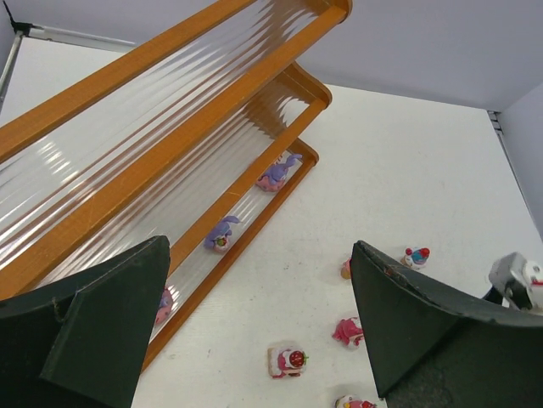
- How wide is the pink-frosted toy at (x=287, y=360), so I know how far to open the claw, in centimetres?
- I'd put it at 4.0 centimeters.
- What depth does the camera see the purple bunny toy at (x=272, y=180) at, in centimetres?
- Depth: 58.9 centimeters.
- i need the depth for the pink-frosted toy at (x=287, y=360)
I need it in centimetres.
- 45.3 centimeters.
- How far does the purple bunny toy at (x=272, y=180) sit from the pink-frosted toy at (x=287, y=360), in centimetres?
- I get 29.0 centimeters.
